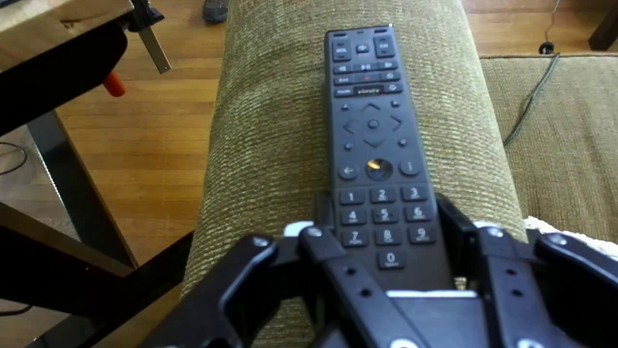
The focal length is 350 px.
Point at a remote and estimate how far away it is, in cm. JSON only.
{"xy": [374, 108], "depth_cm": 18.3}
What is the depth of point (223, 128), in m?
0.269
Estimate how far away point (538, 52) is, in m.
1.256
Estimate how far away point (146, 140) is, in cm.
111.8
